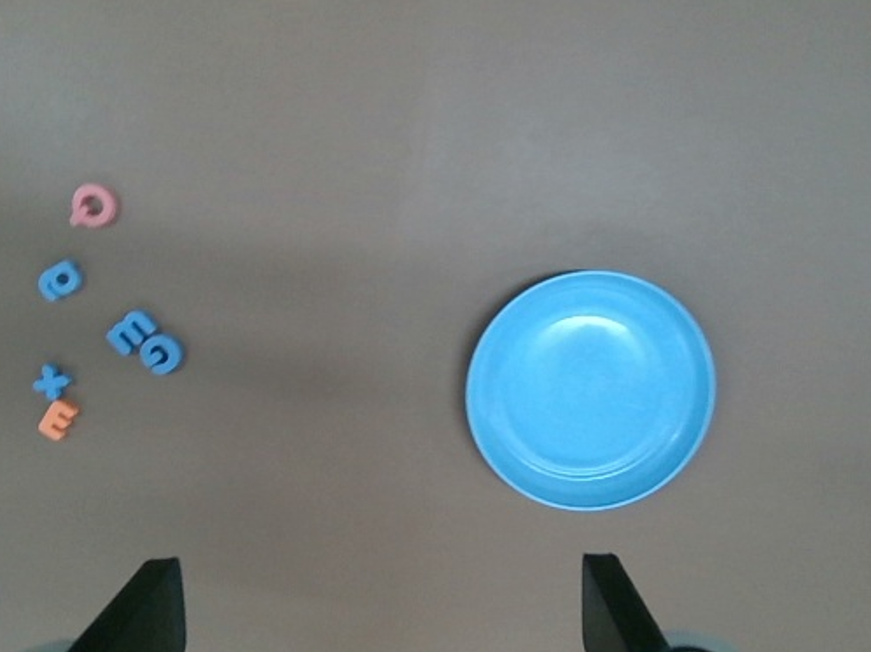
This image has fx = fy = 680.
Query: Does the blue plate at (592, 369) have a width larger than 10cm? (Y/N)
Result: Y
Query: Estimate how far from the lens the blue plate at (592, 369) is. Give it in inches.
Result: around 21.9in
